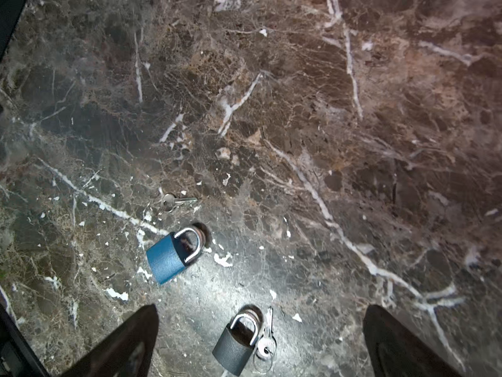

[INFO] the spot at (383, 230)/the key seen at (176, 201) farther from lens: the key seen at (176, 201)
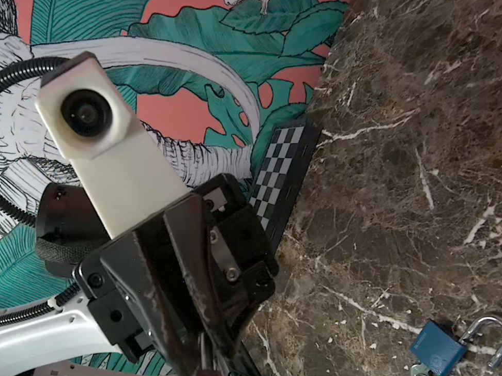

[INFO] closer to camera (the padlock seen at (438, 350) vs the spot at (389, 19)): the padlock seen at (438, 350)
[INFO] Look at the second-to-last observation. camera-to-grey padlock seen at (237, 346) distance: 0.186 m
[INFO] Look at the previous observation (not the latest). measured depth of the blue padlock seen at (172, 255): 0.211 m
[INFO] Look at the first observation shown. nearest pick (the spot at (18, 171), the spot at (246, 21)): the spot at (246, 21)
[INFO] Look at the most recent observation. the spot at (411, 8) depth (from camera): 0.573 m
